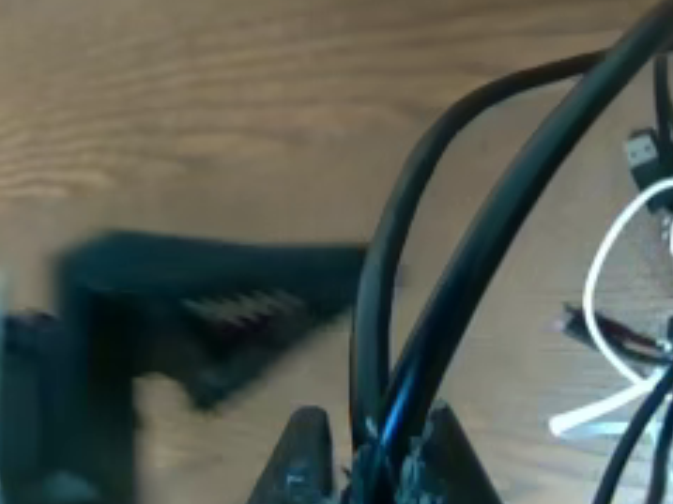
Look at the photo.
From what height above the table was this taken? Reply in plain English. The camera is at 36.7 cm.
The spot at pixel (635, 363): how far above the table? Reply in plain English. It's 0.0 cm up.
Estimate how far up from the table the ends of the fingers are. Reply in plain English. The drop is 29.9 cm.
